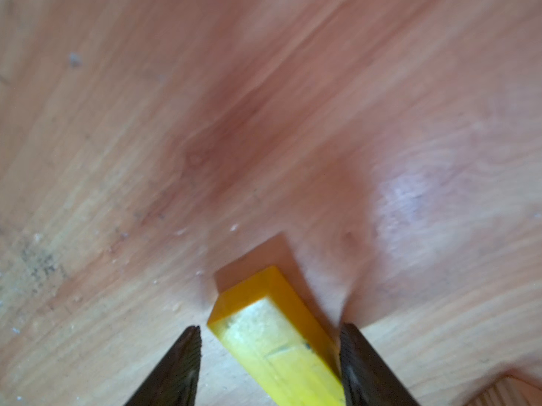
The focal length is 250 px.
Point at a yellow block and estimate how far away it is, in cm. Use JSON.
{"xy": [262, 324], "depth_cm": 8.7}
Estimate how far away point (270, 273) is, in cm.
9.0
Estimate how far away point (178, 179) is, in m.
0.09
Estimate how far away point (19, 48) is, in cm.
7.8
